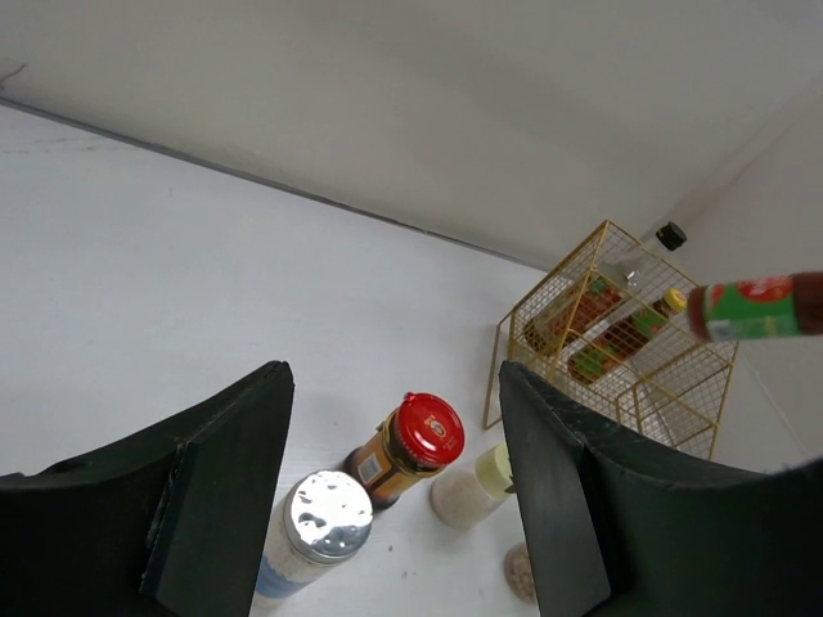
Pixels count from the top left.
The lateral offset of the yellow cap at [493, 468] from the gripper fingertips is 81 mm to the right.
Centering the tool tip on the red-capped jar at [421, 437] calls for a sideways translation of 11 mm to the right.
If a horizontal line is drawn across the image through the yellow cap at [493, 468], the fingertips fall above it.
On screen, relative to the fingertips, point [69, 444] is lower.
